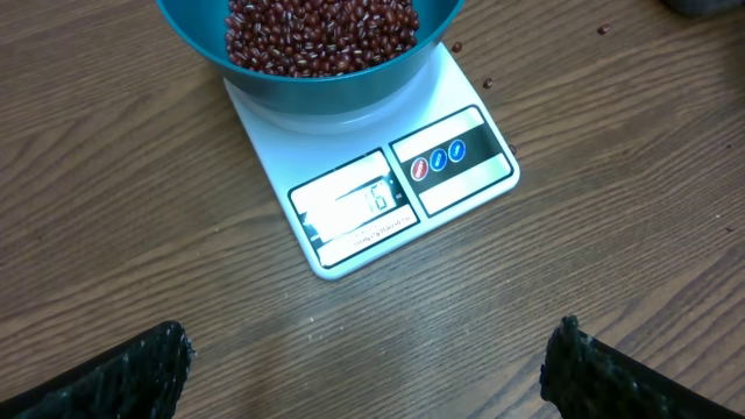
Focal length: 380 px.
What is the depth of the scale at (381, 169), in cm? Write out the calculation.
Real span ≈ 15.1 cm
Edges: (271, 184), (470, 85)
Span in the image = sqrt((470 - 271)^2 + (184 - 85)^2) = 222 px
Depth = focal length * real span / span in the image = 380 * 15.1 / 222 = 25.8 cm
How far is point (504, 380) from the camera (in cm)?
22.9
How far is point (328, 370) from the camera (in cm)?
22.9
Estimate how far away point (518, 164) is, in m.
0.270
